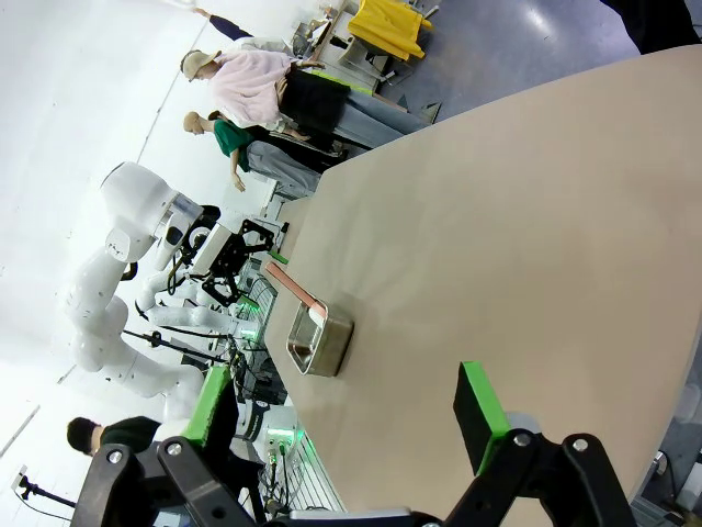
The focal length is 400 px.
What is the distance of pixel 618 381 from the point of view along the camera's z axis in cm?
23.4

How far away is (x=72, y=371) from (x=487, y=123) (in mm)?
5167

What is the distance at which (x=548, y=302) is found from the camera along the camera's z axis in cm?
32.3

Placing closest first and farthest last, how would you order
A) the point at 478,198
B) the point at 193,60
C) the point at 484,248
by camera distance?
the point at 484,248, the point at 478,198, the point at 193,60

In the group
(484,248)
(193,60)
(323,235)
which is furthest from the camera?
(193,60)

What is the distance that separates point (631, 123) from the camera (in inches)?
11.03

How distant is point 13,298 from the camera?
12.741 feet

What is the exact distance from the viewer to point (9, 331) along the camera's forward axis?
12.688 ft

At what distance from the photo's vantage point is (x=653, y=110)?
25.9 centimetres

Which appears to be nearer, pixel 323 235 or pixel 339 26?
pixel 323 235

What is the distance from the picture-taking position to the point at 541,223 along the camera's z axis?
36.0 centimetres

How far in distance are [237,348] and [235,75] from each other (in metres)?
1.577

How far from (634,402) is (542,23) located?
2.165 meters

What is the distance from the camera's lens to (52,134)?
12.772ft

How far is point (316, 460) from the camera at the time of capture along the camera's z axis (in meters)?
0.949

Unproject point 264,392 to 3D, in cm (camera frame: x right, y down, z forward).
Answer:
(-51.8, 72.6, 225.8)

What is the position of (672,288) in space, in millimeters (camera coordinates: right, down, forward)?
(225, 13, 215)

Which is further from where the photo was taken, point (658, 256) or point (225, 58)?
point (225, 58)

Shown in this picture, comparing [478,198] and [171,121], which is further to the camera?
[171,121]

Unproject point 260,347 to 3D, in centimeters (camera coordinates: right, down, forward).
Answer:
(-50.6, 42.7, 213.8)

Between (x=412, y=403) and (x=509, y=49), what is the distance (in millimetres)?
2149

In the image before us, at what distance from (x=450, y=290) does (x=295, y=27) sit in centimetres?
463.8

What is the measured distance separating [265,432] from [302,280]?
455 mm
